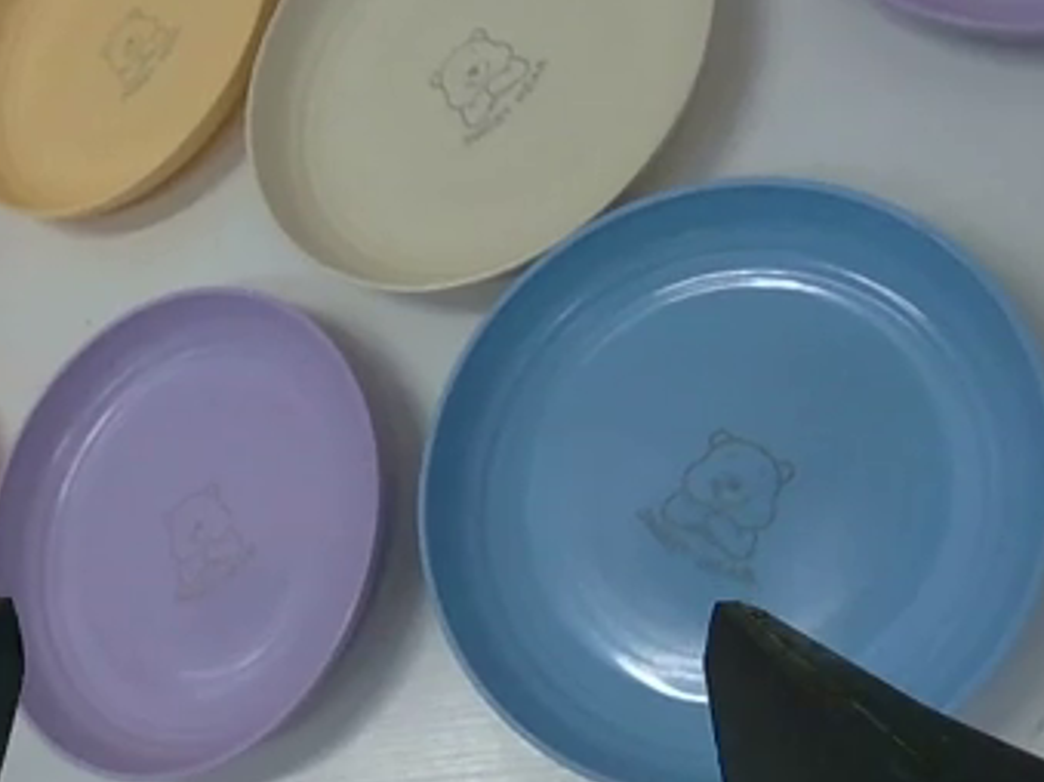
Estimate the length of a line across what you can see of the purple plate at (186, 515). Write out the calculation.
Physical size ≈ 19.9 cm
Opposite edges: (83, 765), (286, 309)
Size in pixels = √((286 − 83)² + (765 − 309)²) = 499 px
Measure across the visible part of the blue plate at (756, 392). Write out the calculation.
Physical size ≈ 19.8 cm
Opposite edges: (438, 604), (1040, 352)
Size in pixels = √((1040 − 438)² + (604 − 352)²) = 653 px
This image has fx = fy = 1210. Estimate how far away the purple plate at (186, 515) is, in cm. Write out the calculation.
Depth = focal length × physical size ÷ size in pixels = 1210 × 19.9 ÷ 499 = 48.3 cm
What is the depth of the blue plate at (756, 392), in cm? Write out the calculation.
Depth = focal length × physical size ÷ size in pixels = 1210 × 19.8 ÷ 653 = 36.7 cm
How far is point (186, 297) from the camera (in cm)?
50.6
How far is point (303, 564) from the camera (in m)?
0.468
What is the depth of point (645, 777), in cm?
37.2
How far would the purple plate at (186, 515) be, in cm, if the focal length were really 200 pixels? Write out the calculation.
Depth = focal length × physical size ÷ size in pixels = 200 × 19.9 ÷ 499 = 8.0 cm
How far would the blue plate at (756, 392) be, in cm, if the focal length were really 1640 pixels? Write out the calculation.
Depth = focal length × physical size ÷ size in pixels = 1640 × 19.8 ÷ 653 = 49.7 cm
